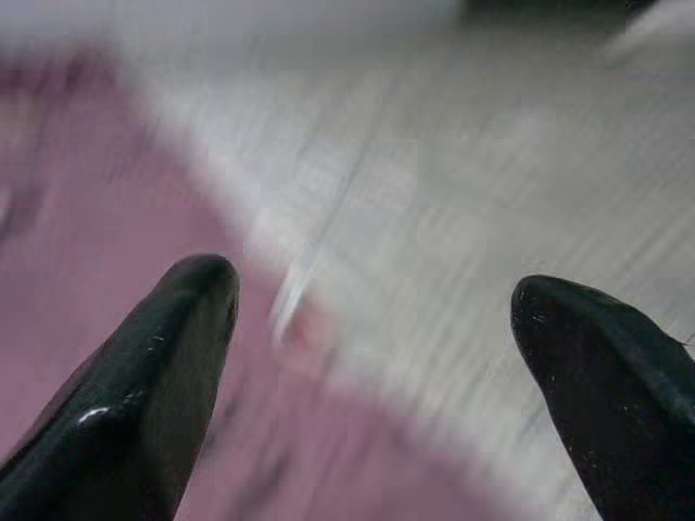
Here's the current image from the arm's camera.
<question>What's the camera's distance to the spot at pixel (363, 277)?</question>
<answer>Approx. 38.1cm.</answer>
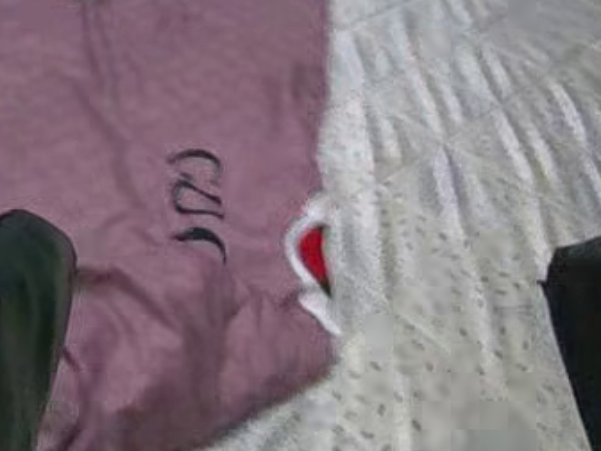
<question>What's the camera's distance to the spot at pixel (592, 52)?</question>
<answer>Approx. 86.4cm.</answer>
